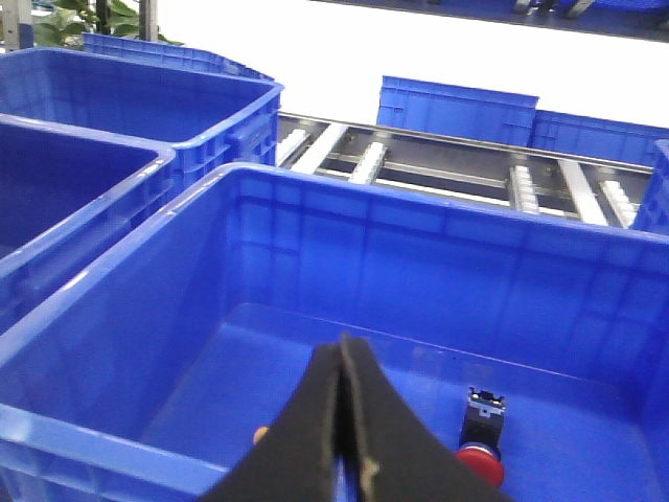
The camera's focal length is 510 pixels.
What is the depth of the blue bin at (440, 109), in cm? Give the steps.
Physical size ~ 32.0 cm
Edges: (380, 100), (533, 122)
Size in pixels = sqrt((533 - 380)**2 + (122 - 100)**2) = 155 px
Depth = focal length * physical size / size in pixels = 510 * 32.0 / 155 = 105.3 cm
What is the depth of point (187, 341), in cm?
43.1
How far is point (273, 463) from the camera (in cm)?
7.0
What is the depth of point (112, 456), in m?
0.207
